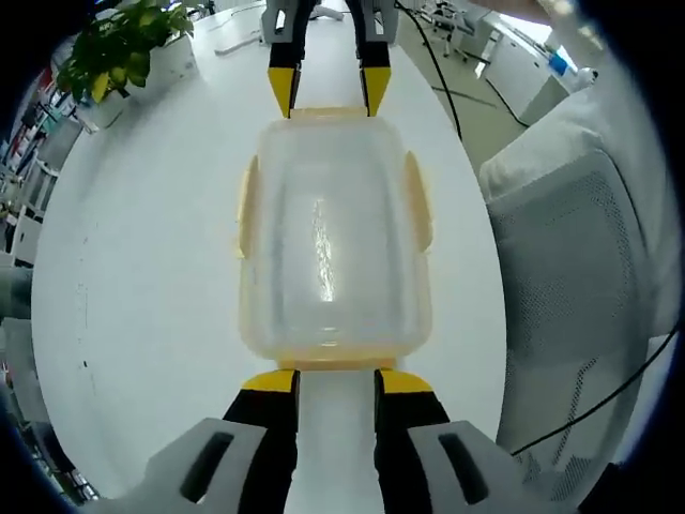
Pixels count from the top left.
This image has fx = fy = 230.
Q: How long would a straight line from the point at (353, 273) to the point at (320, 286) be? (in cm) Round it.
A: Close to 3 centimetres.
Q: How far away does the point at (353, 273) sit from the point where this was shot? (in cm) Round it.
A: Roughly 20 centimetres from the viewpoint.
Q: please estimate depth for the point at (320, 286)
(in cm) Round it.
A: The camera is 20 centimetres from the point at (320, 286).
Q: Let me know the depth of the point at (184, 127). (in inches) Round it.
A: Close to 10 inches.
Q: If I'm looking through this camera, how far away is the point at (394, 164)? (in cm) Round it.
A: Around 22 centimetres.
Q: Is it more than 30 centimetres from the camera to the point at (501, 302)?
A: No.
